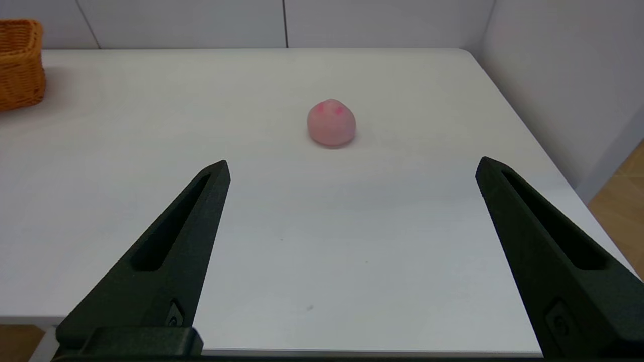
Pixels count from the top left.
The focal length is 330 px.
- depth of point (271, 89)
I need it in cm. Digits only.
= 56.9
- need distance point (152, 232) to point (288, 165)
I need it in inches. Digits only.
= 13.3
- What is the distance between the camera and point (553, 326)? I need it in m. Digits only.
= 0.079
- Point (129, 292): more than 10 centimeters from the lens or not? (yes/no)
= No.
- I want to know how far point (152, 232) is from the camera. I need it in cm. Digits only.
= 8.6
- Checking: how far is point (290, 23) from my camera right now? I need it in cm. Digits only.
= 66.9
